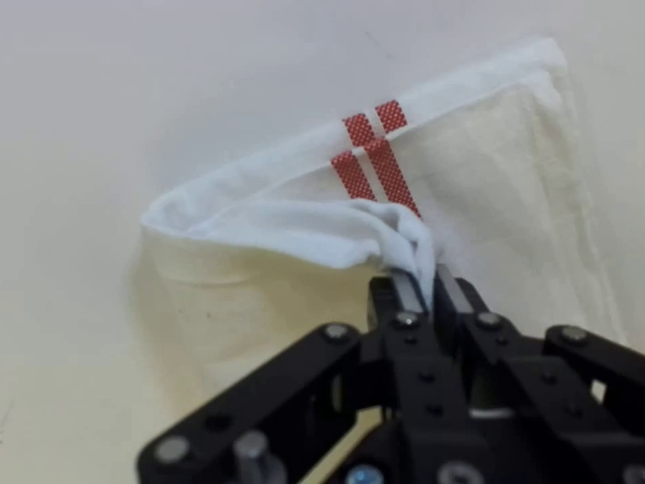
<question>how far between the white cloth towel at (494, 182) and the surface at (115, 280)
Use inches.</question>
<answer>approx 7.0 in</answer>
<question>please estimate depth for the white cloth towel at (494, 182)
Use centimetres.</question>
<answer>It's about 21.4 cm away.</answer>
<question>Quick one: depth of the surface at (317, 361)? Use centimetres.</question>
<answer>Estimated at 10.9 cm.</answer>
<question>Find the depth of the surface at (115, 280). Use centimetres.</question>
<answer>About 23.3 cm from the camera.</answer>
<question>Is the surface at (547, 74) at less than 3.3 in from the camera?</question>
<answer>No</answer>
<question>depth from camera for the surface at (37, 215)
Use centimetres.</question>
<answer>21.9 cm or so.</answer>
